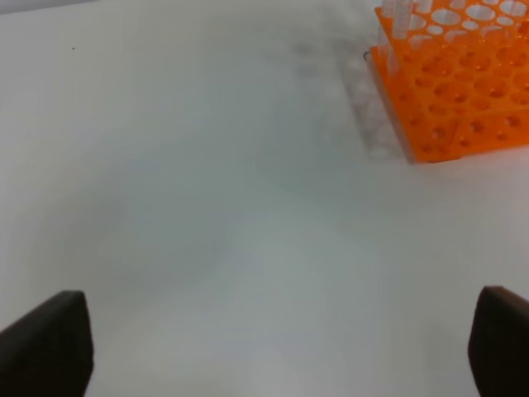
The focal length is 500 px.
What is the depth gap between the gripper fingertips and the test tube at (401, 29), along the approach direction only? ~36.2 centimetres
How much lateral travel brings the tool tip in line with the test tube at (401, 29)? 11.4 centimetres right
